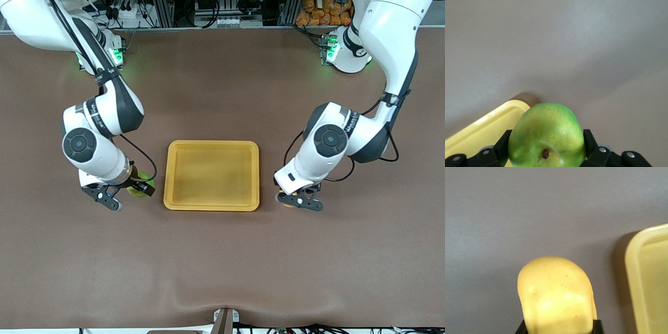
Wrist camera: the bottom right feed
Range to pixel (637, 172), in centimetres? Maybe 25.7 centimetres.
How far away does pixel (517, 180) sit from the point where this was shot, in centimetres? 26.5 centimetres, roughly.
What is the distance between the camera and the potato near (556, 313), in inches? Maybe 5.2 inches.
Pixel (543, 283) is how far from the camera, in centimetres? Around 13.8 centimetres.
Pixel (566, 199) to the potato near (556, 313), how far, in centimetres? Estimated: 17.0 centimetres.
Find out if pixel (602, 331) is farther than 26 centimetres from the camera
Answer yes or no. No
